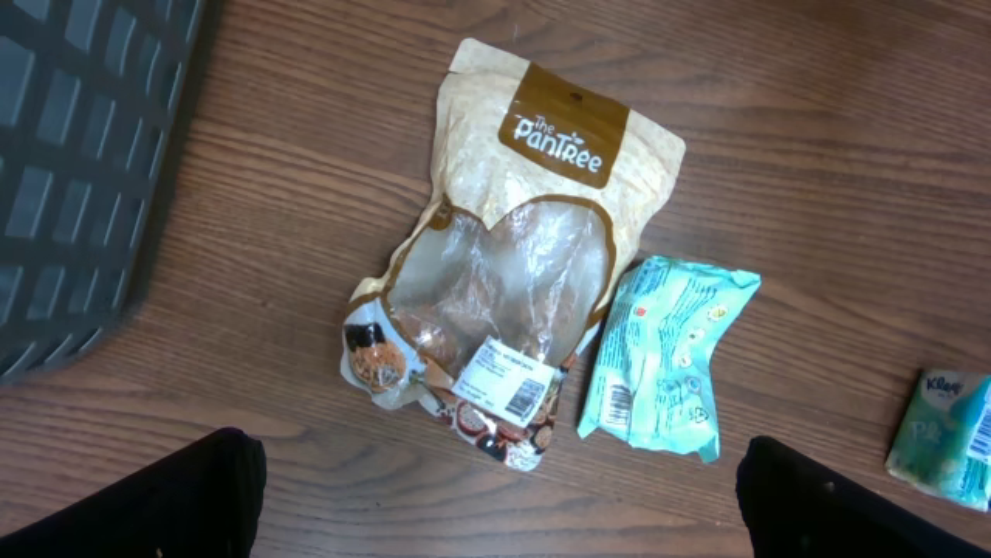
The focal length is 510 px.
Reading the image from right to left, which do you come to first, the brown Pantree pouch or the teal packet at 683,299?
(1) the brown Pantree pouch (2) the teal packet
2

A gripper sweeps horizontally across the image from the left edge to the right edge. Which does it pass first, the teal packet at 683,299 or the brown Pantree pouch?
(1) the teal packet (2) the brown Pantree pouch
2

